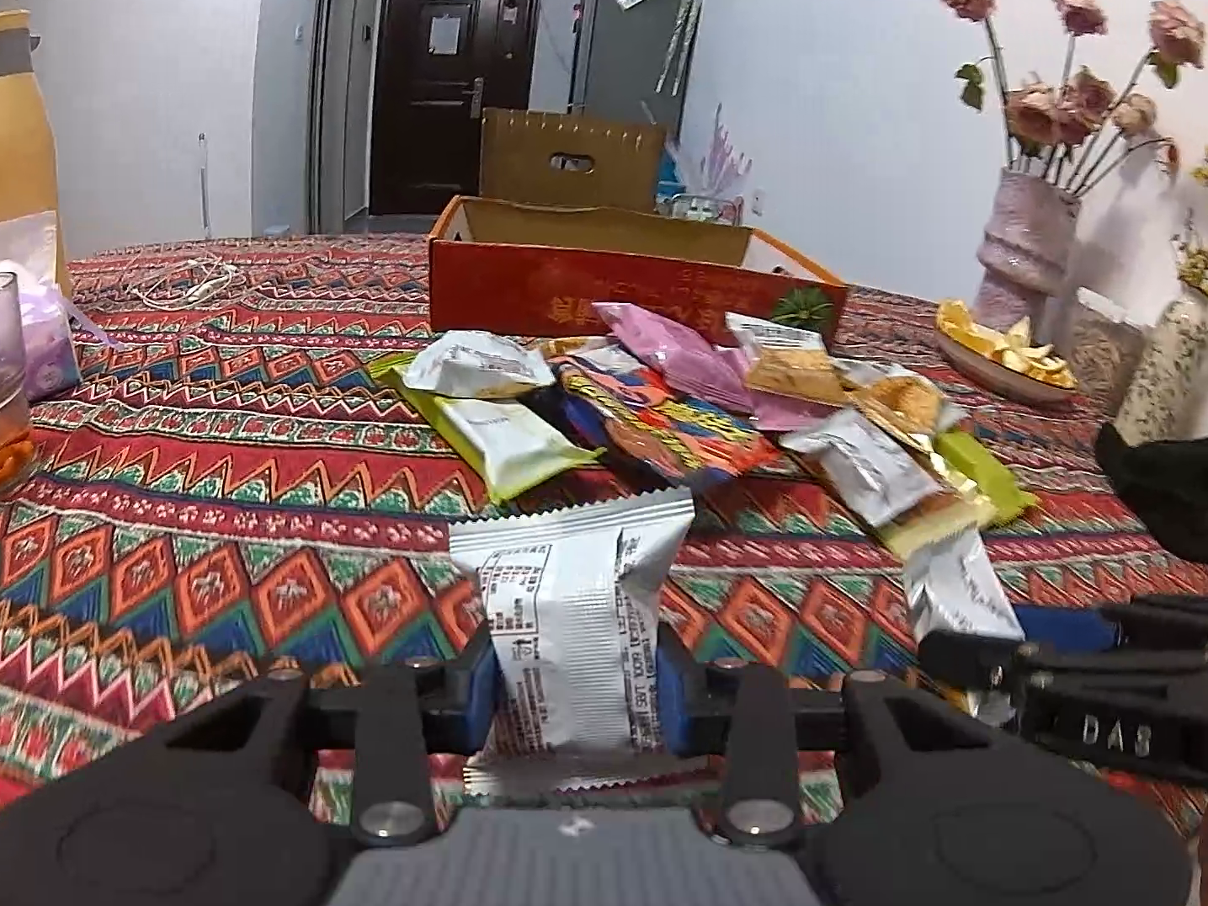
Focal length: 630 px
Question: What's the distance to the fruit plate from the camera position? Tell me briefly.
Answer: It's roughly 51.8 cm from the lens.

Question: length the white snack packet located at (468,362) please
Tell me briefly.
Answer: 7.3 cm or so.

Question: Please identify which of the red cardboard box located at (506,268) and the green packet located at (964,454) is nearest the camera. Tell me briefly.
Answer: The green packet is closest.

